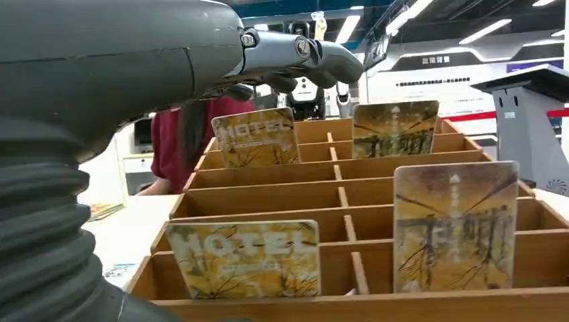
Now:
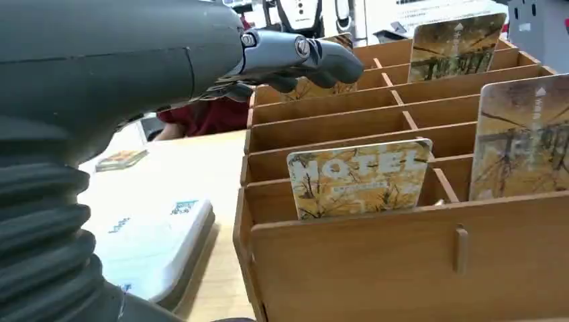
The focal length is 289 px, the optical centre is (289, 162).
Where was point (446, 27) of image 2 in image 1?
[383, 109]
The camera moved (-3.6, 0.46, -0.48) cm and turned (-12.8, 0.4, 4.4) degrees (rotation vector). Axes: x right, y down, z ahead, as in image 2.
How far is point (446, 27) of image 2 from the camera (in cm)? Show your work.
Match in image 1: (383, 109)
Lens distortion: small
Corrected for the turn = (383, 109) rotated by (12.8, -0.4, -4.4) degrees = (380, 31)
Shift in x = 380 − 446 = -66 px
Pixels from centre = 380 − 289 = 91 px
Depth = (focal length × move right − pixels from centre × move ahead) ÷ shift = (289 × (-3.6) − 91 × (-0.48)) ÷ (-66) = (-1040.4 − (-43.68)) ÷ (-66) = -996.72 ÷ (-66) = 15.1 cm
